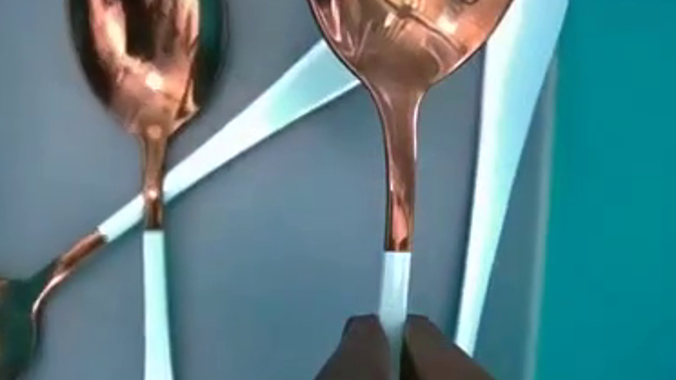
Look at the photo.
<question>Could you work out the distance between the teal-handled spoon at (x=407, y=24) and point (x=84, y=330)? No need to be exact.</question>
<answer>around 0.10m</answer>
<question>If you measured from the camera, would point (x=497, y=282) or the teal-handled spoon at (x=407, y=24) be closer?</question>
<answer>the teal-handled spoon at (x=407, y=24)</answer>
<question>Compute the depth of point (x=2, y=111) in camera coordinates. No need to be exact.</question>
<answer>around 0.14m</answer>
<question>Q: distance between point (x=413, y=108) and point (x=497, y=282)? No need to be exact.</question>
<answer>around 0.07m</answer>
